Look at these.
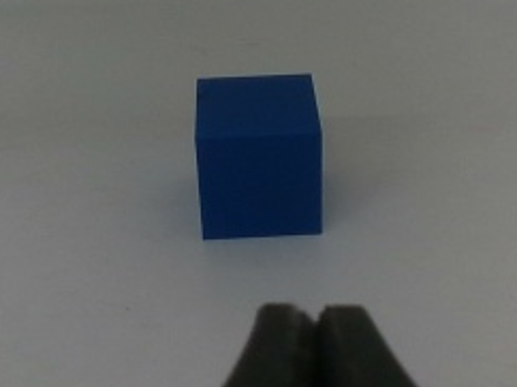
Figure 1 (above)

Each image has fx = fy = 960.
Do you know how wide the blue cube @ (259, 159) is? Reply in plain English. Something like 4.9 centimetres.
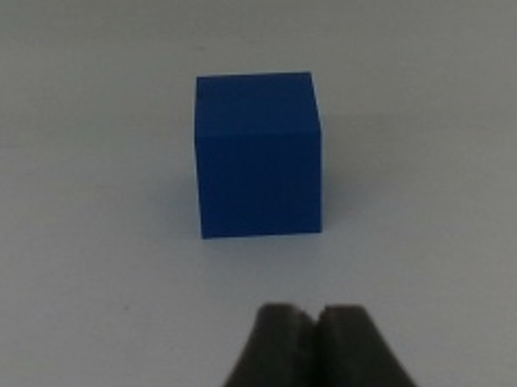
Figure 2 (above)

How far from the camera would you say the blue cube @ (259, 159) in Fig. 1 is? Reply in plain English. I'd say 38.4 centimetres.
